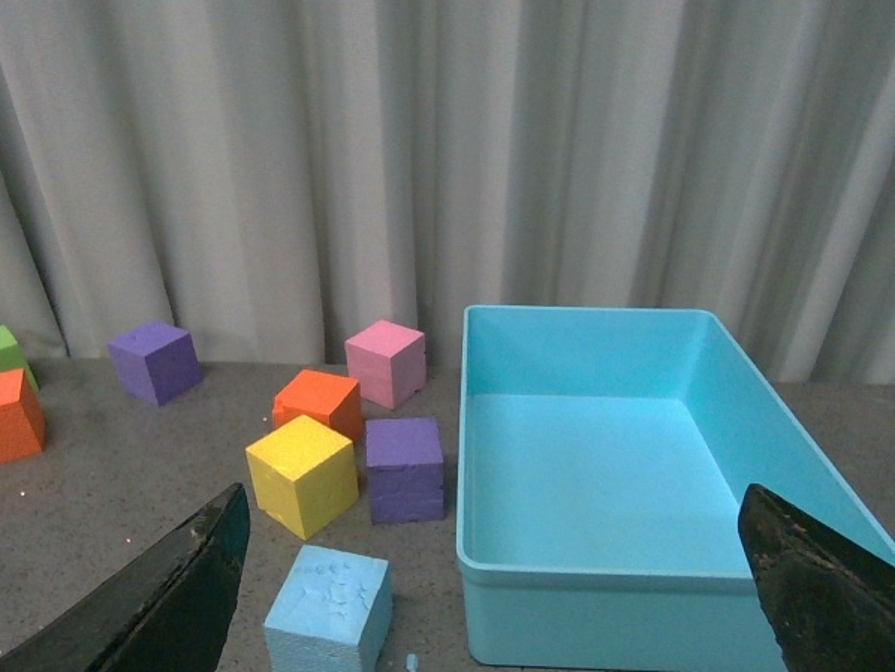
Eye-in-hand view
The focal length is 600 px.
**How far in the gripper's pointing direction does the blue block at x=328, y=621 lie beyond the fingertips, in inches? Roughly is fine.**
The blue block at x=328, y=621 is 6 inches ahead.

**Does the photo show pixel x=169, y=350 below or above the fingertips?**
Pixel x=169, y=350 appears above the fingertips in the photo.

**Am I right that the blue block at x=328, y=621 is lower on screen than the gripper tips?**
Yes.

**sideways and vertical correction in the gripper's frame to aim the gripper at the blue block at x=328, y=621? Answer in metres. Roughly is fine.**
It's 0.07 metres to the left and 0.22 metres down in the gripper's frame.

